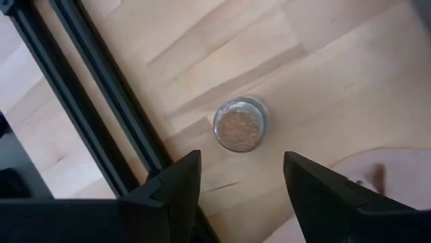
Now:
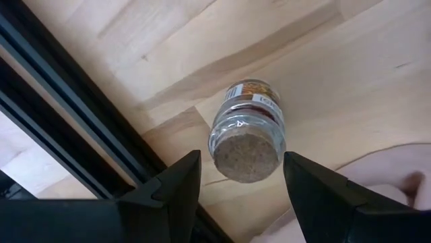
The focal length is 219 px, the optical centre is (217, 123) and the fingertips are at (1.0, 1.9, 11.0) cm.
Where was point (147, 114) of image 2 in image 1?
[171, 123]
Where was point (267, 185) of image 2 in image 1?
[263, 191]
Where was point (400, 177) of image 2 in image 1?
[373, 178]
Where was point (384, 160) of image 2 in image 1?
[359, 162]
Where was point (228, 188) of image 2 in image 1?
[229, 195]
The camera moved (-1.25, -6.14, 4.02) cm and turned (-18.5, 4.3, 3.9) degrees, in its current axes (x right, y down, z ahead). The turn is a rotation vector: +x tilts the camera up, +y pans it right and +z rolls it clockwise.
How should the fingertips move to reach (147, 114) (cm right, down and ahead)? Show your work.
Match in image 1: (171, 123)
Lens distortion: small
With the camera's turn undone = (171, 123) rotated by (18.5, -4.3, -3.9) degrees = (148, 53)
Shift in y = 53 - 114 = -61 px
Pixels from centre = 53 - 123 = -70 px
Depth = (focal length * move down - pixels from centre * move ahead) / shift = (219 * (-6.14) - (-70) * 4.02) / (-61) = (-1344.66 - (-281.4)) / (-61) = -1063.26 / (-61) = 17.4 cm
Right of the camera = (x - centre x) * depth / focal length = (147 - 217) * 17.4 / 219 = -5.6 cm
Down from the camera = (y - centre y) * depth / focal length = (114 - 123) * 17.4 / 219 = -0.7 cm
From the fingertips = (right, down, depth) - fingertips = (-5.6, -0.7, 17.4) - (1.0, 1.9, 11.0) = (-6.6, -2.6, 6.4) cm
Between the fingers? no
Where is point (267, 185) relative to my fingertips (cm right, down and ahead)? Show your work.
Match in image 1: (263, 191)
Lens distortion: small
With the camera's turn undone = (263, 191) rotated by (18.5, -4.3, -3.9) degrees = (246, 115)
Shift in y = 115 - 185 = -70 px
Pixels from centre = 115 - 123 = -8 px
Depth = (focal length * move down - pixels from centre * move ahead) / shift = (219 * (-6.14) - (-8) * 4.02) / (-70) = (-1344.66 - (-32.16)) / (-70) = -1312.5 / (-70) = 18.8 cm
Right of the camera = (x - centre x) * depth / focal length = (267 - 217) * 18.8 / 219 = 4.3 cm
Down from the camera = (y - centre y) * depth / focal length = (185 - 123) * 18.8 / 219 = 5.3 cm
From the fingertips = (right, down, depth) - fingertips = (4.3, 5.3, 18.8) - (1.0, 1.9, 11.0) = (3.3, 3.4, 7.8) cm
Between the fingers? no
